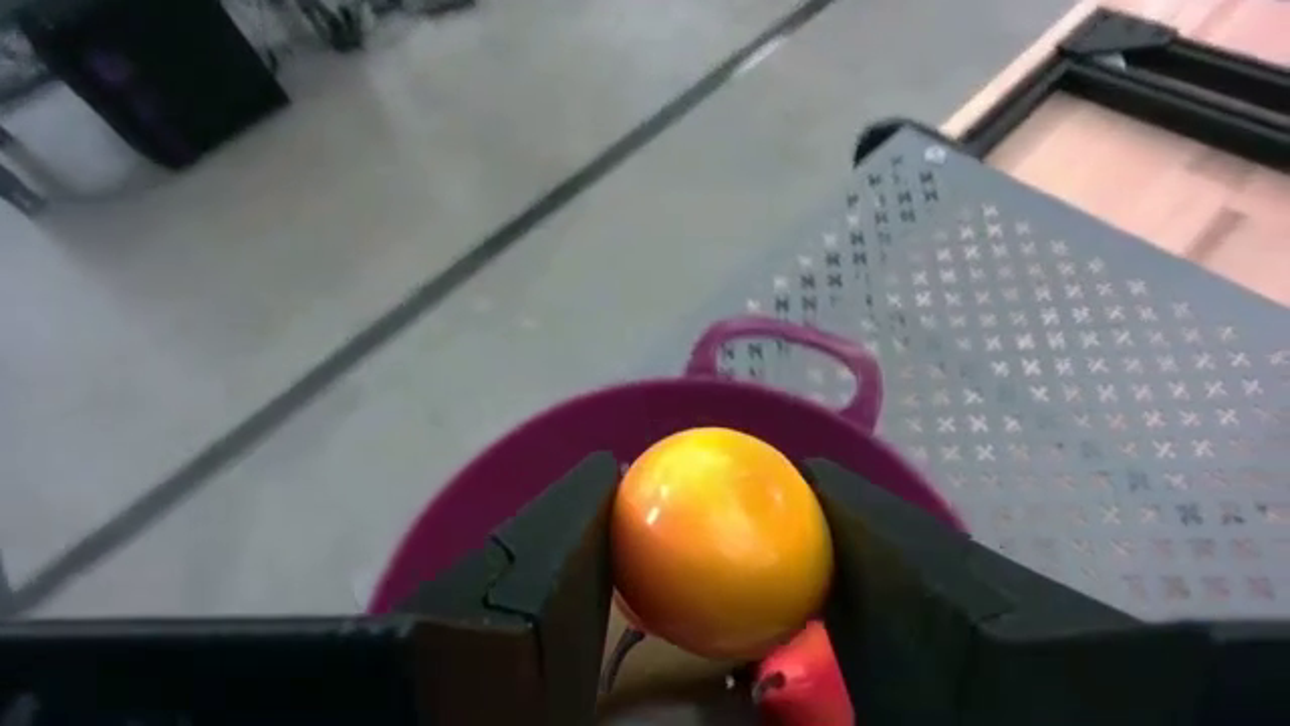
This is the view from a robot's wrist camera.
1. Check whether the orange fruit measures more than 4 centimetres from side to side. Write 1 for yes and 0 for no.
0
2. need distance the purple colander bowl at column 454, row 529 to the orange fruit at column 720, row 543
11.8 centimetres
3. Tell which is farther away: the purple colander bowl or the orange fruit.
The purple colander bowl
